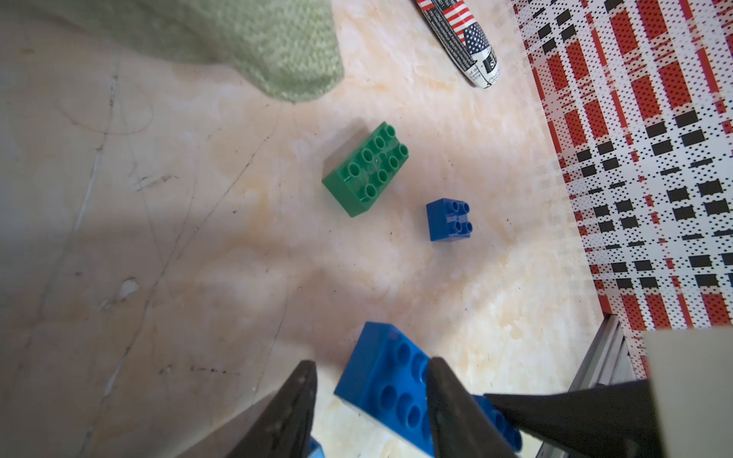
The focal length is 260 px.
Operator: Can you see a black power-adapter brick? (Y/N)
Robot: N
Operator: Locate the green brick and estimate the distance from the camera (cm).
Robot: x=367, y=168, 17.1 centimetres
